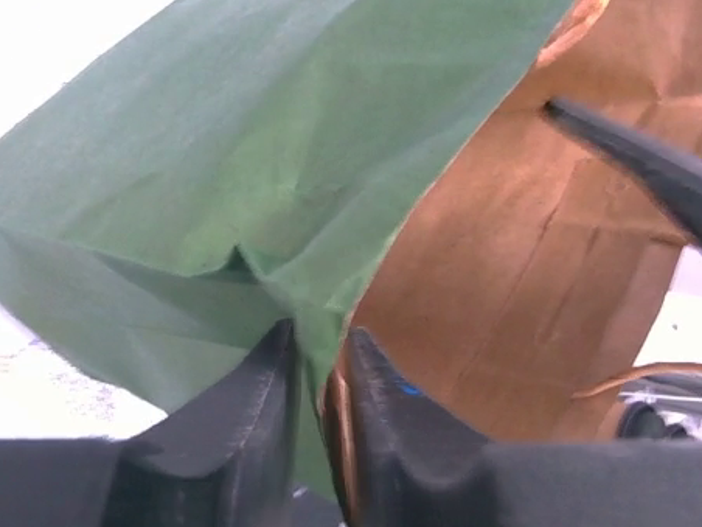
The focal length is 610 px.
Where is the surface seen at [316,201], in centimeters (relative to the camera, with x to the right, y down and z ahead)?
(-0.7, -1.3, 12.9)

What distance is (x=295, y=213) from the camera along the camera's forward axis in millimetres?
129

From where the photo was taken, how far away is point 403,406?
0.302ft

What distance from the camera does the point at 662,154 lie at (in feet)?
0.454

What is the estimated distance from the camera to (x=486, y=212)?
234mm

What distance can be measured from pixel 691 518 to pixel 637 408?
68.3 centimetres

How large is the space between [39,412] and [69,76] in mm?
182

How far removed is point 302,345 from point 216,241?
0.029 m

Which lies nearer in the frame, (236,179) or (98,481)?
(98,481)

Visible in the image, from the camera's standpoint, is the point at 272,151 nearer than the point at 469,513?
No

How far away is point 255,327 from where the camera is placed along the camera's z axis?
138 mm

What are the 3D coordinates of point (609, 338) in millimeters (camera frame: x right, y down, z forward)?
(100, 29, 240)

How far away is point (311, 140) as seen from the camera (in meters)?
0.139

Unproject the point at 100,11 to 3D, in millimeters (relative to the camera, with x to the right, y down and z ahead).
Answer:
(-140, -141, 333)

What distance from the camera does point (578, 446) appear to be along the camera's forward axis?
34 mm

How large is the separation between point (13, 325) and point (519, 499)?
0.334 metres

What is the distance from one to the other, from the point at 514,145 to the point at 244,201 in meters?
0.135

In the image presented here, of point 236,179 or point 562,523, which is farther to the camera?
point 236,179

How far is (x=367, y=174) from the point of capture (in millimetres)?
129

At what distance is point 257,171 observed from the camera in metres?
0.136

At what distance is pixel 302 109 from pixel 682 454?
12.4 centimetres
